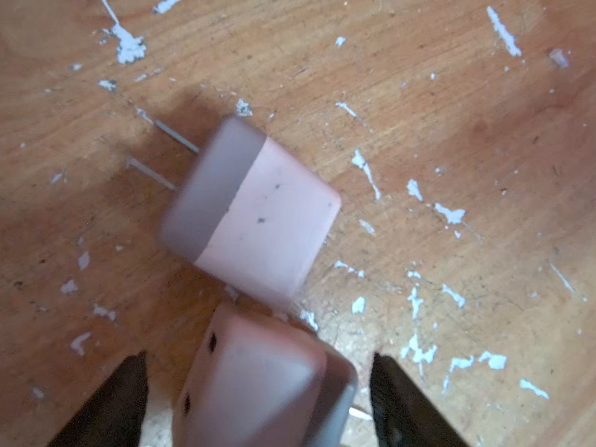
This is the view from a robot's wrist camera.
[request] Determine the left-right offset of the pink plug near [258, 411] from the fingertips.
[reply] Right by 0.1 cm.
